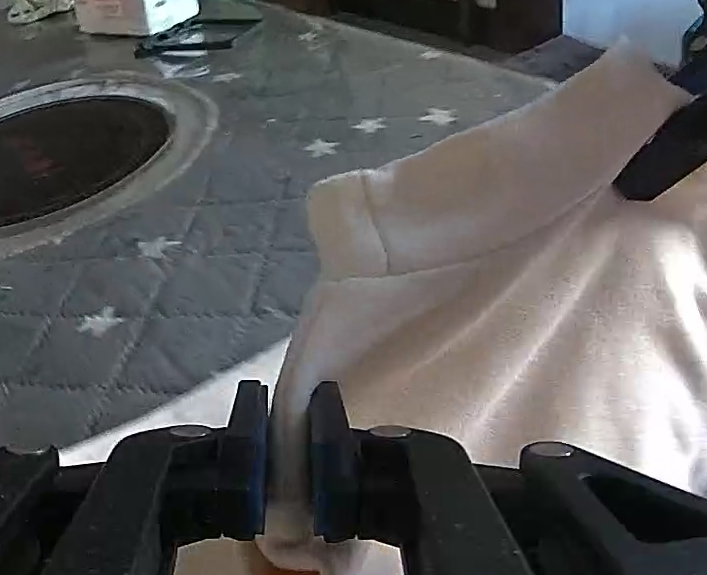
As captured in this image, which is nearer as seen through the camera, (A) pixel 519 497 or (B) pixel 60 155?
(A) pixel 519 497

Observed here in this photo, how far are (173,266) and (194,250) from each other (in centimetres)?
1.9

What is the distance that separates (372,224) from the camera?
177 mm

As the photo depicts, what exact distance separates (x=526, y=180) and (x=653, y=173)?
49 mm

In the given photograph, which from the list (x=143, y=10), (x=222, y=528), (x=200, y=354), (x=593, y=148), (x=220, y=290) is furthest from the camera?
(x=143, y=10)

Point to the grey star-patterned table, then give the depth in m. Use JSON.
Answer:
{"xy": [43, 257], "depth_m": 0.426}

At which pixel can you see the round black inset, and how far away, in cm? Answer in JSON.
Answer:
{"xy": [53, 157], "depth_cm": 54.8}

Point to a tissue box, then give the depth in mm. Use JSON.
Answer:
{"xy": [138, 2], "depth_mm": 728}

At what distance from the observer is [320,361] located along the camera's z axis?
16.7cm

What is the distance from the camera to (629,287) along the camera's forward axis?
21.1 centimetres

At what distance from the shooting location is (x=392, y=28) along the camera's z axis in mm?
2709

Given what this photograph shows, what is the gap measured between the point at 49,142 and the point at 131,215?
0.576 ft

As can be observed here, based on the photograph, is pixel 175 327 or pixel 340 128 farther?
pixel 340 128

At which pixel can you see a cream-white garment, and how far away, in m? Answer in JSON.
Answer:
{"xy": [543, 307], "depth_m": 0.197}

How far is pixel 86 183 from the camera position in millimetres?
504

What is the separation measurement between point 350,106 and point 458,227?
15.56 inches

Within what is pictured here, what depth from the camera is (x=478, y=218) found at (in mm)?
185

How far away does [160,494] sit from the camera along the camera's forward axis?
3.41 inches

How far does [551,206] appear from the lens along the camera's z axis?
0.642 ft

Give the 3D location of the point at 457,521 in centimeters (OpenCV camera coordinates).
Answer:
(1.2, 2.7, 8.1)

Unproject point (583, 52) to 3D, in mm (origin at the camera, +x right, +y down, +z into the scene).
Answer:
(799, -784, 2374)
